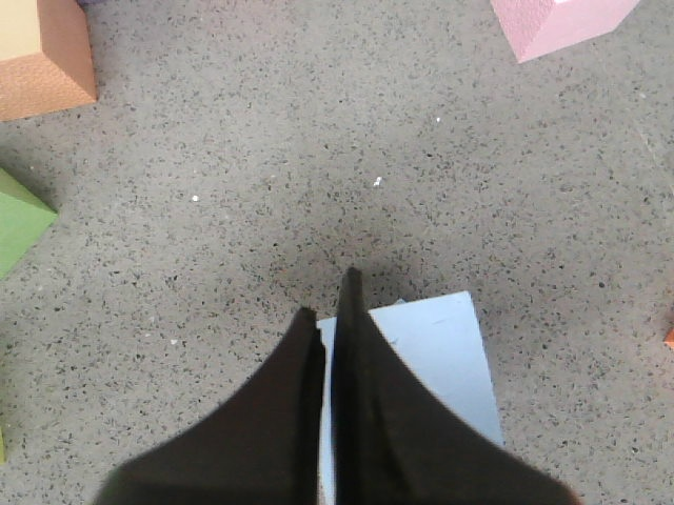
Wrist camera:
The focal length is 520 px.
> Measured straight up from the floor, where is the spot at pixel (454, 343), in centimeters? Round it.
12
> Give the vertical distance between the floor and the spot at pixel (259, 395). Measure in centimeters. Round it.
21
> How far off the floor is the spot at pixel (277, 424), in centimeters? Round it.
22
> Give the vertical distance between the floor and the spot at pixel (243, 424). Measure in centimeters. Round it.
22
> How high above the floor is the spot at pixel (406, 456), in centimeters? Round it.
22
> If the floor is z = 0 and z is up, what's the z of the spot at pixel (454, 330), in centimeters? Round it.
12
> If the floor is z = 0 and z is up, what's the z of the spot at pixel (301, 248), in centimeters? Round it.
0
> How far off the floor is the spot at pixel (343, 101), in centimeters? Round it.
0
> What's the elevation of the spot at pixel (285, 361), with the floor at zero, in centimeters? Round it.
19
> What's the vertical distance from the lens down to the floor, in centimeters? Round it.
29
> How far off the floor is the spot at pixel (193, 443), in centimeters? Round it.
22
